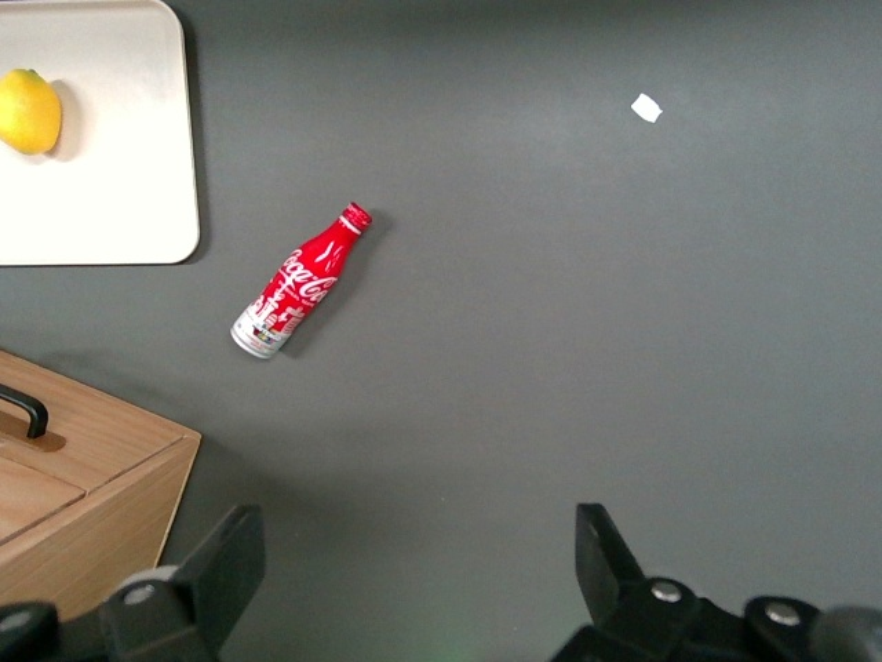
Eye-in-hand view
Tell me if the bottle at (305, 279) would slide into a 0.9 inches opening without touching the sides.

No

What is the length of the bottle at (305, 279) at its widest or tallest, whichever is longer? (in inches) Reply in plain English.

around 7.4 inches

